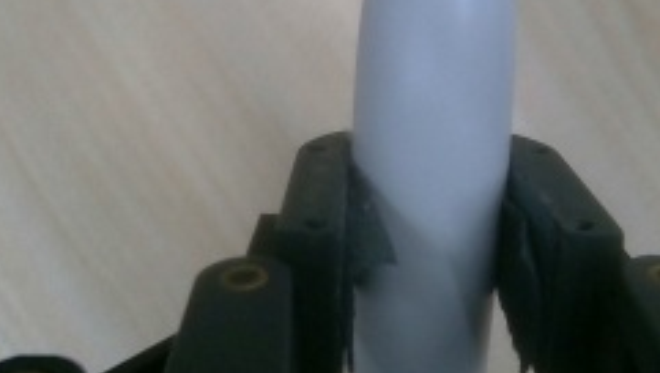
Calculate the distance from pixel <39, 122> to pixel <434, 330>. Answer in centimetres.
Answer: 13.5
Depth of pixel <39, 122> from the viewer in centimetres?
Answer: 17.5
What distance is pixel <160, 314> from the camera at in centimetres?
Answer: 17.6
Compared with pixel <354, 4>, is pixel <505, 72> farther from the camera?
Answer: no
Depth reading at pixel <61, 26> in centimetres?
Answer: 17.6
